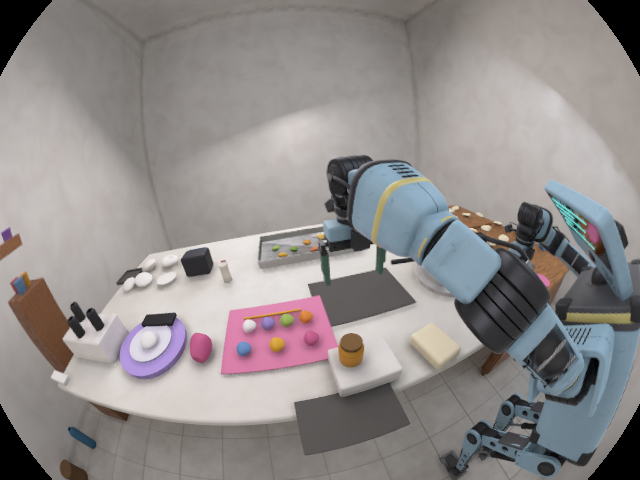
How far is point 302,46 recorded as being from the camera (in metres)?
2.406

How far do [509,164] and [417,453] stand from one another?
287.5 cm

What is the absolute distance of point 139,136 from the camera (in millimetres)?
2260

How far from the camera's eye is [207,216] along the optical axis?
318.7 centimetres

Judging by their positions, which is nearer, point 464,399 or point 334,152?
point 464,399

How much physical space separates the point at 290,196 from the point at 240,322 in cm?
273.6

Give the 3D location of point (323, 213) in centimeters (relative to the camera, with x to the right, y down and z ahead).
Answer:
(5.9, -44.4, 361.2)

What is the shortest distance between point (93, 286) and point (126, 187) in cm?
143.7

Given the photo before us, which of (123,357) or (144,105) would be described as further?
(144,105)

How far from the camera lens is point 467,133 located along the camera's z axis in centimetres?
226.2

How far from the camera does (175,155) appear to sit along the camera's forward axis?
8.776 ft

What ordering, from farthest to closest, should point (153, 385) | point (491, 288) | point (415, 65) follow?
point (415, 65), point (153, 385), point (491, 288)

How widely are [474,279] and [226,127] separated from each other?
343.7cm

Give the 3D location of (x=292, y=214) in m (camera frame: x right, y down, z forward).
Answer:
(-0.449, -0.417, 3.503)

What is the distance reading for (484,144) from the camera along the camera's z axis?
2.038m

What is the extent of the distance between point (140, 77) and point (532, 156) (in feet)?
18.116

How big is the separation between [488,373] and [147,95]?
527.0 centimetres

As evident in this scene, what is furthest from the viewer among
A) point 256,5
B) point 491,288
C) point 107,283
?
point 256,5

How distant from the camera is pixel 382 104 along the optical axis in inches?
119.76

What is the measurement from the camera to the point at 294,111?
2850 millimetres

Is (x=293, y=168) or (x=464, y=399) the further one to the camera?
(x=293, y=168)

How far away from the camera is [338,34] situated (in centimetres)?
239.0

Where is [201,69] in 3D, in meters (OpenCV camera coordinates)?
(-1.804, -2.595, 2.219)
